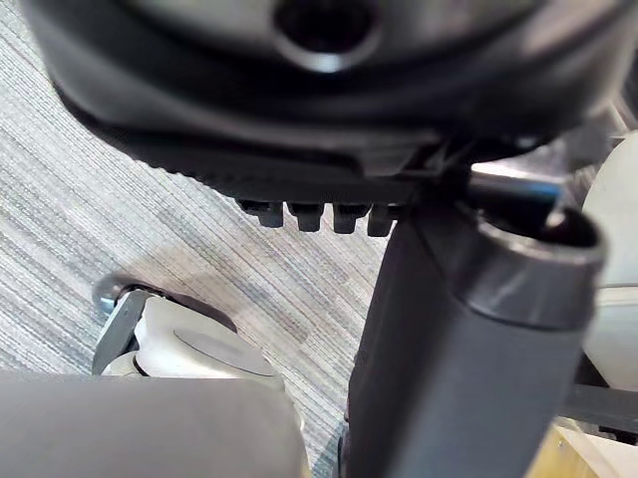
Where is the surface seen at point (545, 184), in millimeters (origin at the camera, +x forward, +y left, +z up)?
(46, -33, 11)

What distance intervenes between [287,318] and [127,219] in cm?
28.0

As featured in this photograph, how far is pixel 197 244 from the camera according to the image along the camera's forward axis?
17.91 inches

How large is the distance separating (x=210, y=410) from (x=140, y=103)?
0.122m

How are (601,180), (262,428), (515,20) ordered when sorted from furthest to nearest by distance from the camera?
(601,180) > (262,428) > (515,20)

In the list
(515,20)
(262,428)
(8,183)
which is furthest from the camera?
(8,183)

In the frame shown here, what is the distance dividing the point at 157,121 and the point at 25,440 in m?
0.087

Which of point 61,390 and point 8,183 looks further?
point 8,183

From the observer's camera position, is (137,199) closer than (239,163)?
No

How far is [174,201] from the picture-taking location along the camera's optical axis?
449 millimetres

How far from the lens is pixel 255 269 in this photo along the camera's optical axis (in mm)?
485

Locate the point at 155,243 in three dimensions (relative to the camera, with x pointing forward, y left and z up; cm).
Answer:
(43.5, 26.0, 1.5)

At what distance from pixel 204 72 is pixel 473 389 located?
58mm

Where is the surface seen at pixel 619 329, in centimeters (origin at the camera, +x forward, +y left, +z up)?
(52.7, -51.6, -13.6)

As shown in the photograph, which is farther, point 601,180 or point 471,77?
point 601,180

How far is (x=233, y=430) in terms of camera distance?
122 millimetres

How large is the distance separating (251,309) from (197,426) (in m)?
0.374

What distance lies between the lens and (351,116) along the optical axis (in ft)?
0.144

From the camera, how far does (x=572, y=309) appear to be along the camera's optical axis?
38mm

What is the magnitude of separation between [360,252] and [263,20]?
1.771 ft

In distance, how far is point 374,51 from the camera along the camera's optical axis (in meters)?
0.039

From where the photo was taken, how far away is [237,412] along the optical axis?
0.134 meters

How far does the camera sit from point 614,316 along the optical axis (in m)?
0.521
